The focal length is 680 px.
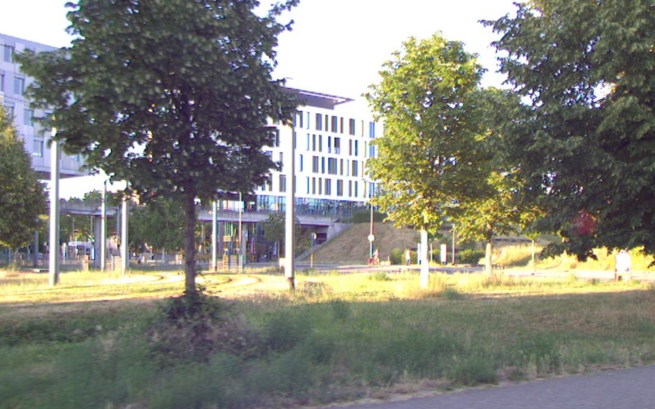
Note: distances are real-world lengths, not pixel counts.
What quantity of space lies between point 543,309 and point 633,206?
3573 mm

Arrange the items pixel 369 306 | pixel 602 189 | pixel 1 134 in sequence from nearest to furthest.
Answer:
pixel 602 189 < pixel 369 306 < pixel 1 134

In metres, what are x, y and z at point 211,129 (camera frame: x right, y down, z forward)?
(-1.57, -0.96, 9.16)

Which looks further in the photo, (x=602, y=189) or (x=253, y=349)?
(x=602, y=189)

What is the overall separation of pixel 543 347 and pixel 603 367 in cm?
71

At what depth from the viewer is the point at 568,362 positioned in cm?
855

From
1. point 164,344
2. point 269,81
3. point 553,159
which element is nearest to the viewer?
point 164,344

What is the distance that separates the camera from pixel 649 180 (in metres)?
13.1

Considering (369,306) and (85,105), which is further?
(369,306)

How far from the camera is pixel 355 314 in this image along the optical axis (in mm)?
13231

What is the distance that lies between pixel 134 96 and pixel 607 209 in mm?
11145

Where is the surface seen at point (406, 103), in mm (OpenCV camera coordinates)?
(2501, -3091, 22351)

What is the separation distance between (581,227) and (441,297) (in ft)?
16.8

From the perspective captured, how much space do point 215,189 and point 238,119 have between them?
4.59 ft

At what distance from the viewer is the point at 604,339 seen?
10136mm

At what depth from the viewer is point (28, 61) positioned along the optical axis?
8.76 metres

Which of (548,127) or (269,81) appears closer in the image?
(269,81)

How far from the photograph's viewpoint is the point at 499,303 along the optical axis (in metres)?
18.3

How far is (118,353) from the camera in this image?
24.4 feet

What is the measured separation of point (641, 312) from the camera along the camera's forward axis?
12.2m

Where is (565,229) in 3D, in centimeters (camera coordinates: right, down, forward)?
(488, 50, 1443)

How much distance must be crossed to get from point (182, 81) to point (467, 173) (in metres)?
13.9

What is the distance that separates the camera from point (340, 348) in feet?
30.9
